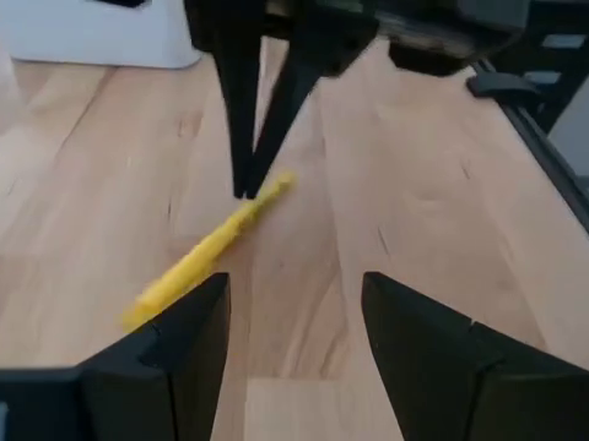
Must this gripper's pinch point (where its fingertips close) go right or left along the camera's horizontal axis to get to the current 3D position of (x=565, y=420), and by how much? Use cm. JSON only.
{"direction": "right", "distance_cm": 2.9}

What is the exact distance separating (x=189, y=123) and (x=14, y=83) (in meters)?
0.165

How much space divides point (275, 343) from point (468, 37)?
14.7 centimetres

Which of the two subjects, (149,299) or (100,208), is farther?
(100,208)

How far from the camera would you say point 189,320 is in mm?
74

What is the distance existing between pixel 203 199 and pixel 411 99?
20.6 centimetres

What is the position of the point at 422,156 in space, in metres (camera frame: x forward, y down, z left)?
(0.291, -0.046, -0.091)

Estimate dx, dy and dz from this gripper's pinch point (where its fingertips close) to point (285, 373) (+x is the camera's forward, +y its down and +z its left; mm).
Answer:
(62, 46, 6)

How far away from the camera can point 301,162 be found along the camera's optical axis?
10.80 inches

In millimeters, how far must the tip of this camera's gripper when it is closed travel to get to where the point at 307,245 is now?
114

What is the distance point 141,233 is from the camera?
21.9cm

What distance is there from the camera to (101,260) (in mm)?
203

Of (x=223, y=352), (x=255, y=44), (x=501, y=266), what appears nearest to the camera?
(x=223, y=352)

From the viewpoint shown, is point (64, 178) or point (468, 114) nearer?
point (64, 178)

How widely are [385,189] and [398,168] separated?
2.6 centimetres

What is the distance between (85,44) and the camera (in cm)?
32.9

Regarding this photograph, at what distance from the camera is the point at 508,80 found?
1.195ft

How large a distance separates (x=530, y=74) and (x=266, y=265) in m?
0.492

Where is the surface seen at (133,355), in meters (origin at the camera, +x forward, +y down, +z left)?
(0.061, 0.022, 0.026)

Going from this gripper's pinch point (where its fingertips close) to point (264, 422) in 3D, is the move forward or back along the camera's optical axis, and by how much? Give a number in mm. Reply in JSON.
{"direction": "forward", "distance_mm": 47}

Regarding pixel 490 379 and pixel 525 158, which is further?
pixel 525 158

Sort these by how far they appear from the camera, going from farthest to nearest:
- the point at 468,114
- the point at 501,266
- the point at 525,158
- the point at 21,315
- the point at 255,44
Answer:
the point at 468,114
the point at 525,158
the point at 501,266
the point at 21,315
the point at 255,44

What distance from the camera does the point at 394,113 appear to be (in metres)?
0.328

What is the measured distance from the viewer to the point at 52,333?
173 millimetres

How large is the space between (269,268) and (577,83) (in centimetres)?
54.3

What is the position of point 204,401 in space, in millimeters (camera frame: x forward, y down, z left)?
(77, 36, 18)

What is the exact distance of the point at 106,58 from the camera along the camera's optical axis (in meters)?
0.339
